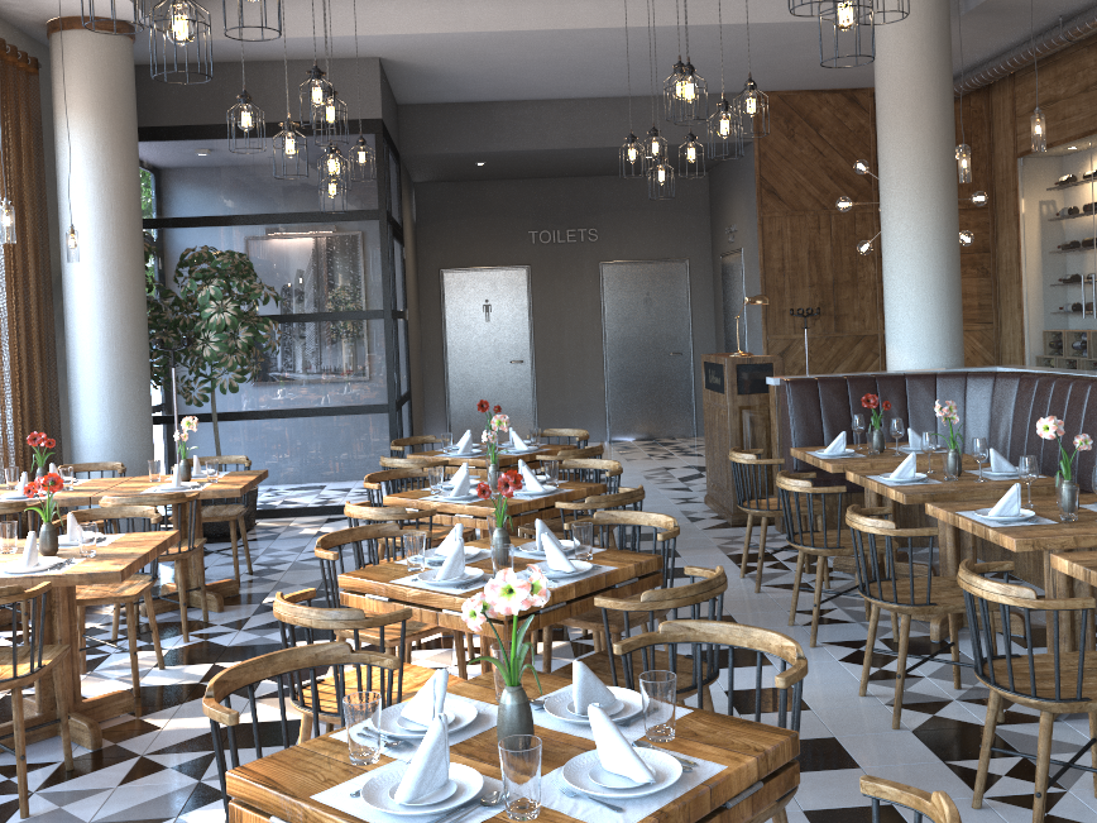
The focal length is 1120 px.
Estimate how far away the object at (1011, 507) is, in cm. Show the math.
Edges: (958, 512), (1053, 523)
True size ≈ 39.1 cm
Size in the image = √((1053 - 958)² + (523 - 512)²) = 96 px
Distance from the camera = focal length × true size / size in the image = 1120 × 39.1 / 96 = 456.2 cm
